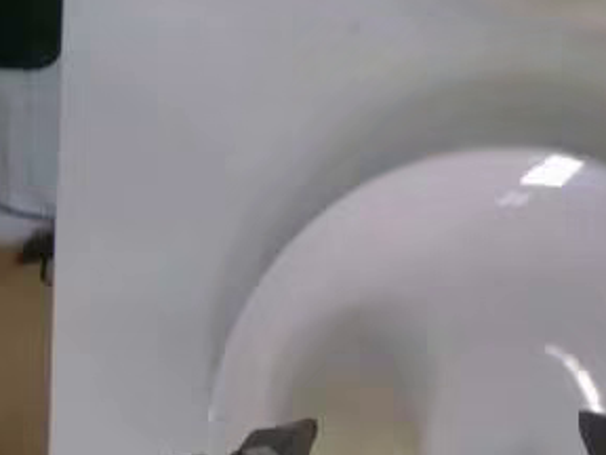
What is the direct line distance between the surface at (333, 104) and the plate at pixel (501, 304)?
0.147m

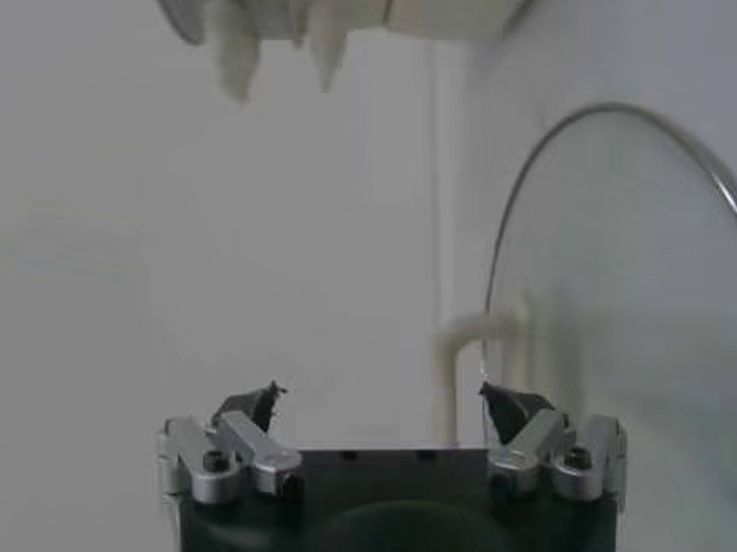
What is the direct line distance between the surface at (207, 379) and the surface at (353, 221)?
0.235m

